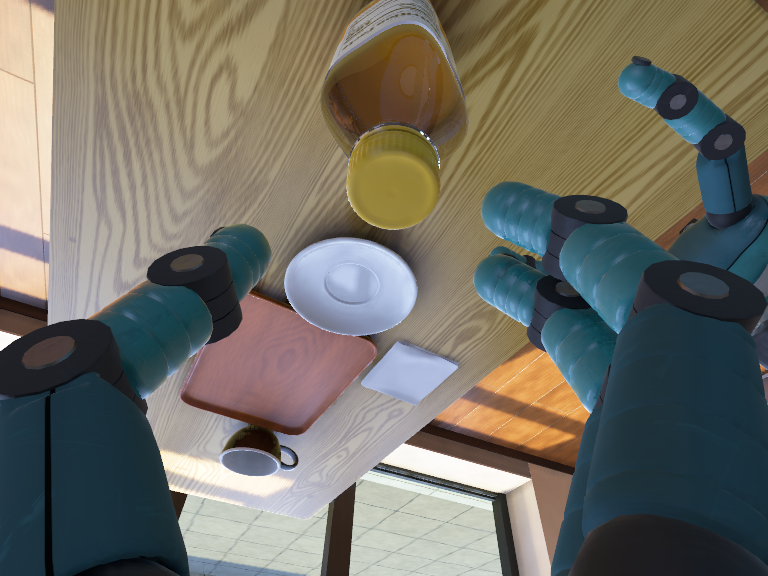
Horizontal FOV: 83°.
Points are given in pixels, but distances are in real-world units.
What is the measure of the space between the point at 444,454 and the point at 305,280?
1846 millimetres

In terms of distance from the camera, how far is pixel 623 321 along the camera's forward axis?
0.081 m

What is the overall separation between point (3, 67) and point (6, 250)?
2.255 ft

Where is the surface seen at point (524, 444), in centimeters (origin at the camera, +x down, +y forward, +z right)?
(83.7, 231.0, 75.1)

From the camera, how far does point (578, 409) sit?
206.5 cm

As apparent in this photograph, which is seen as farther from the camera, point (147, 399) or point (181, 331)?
point (147, 399)

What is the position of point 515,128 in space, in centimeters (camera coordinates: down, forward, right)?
(-14.7, 39.9, 12.2)

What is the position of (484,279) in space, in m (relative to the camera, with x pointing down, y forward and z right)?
(-0.002, 0.127, 0.029)

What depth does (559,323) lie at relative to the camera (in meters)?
0.105

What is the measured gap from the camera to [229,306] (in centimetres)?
10.7

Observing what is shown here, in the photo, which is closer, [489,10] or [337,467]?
[489,10]

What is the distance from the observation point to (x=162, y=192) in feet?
1.501

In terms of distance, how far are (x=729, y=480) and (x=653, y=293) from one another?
3.5 cm

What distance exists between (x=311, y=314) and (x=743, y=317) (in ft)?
1.681

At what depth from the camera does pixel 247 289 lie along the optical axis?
115 millimetres

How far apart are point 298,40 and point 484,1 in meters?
0.150

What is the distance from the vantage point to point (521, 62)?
361 mm

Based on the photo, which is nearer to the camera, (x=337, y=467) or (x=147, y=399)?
(x=147, y=399)

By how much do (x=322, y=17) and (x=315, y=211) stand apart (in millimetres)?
183

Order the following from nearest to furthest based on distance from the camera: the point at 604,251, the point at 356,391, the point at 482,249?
the point at 604,251 → the point at 482,249 → the point at 356,391

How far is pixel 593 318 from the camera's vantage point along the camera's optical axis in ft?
0.334

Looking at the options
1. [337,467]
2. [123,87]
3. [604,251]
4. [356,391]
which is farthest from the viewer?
[337,467]

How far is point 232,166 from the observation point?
434mm
